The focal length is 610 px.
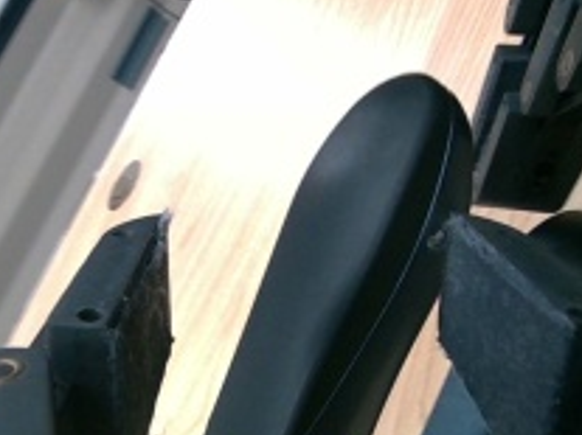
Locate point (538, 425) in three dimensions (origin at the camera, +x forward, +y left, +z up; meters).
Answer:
(0.074, -0.029, -0.025)

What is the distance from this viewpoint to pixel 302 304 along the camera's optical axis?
124mm

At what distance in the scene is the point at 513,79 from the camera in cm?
15.8

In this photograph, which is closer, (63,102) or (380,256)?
(380,256)

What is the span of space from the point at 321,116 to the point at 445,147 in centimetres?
22.3

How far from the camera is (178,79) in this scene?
1.789ft

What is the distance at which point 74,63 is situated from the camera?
1489mm

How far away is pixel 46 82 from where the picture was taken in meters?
1.46

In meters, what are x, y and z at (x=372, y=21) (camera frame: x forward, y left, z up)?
(0.346, -0.045, 0.110)

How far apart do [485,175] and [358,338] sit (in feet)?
0.23

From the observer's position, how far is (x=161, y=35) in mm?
1590

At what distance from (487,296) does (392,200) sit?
0.120ft

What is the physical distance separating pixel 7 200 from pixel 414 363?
1.43m

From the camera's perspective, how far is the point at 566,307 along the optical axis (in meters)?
0.07

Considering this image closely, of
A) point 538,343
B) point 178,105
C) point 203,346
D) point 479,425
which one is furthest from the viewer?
point 178,105

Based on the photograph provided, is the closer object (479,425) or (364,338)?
(364,338)

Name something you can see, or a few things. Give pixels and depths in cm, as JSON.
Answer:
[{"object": "counter", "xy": [310, 4], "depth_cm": 41.3}, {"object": "black stapler", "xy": [338, 312], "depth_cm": 11.9}]

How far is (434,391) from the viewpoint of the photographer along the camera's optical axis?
0.694 feet
